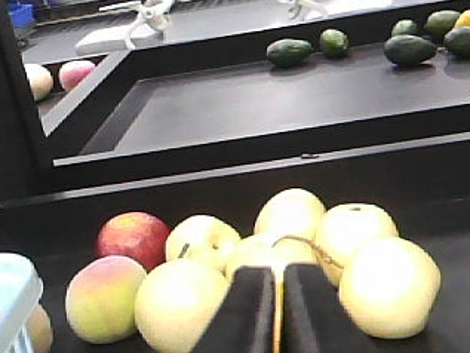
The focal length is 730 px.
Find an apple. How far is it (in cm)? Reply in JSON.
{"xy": [103, 288], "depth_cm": 65.6}
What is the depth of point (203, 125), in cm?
123.8
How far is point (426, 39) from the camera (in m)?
1.522
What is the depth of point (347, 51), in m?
1.580
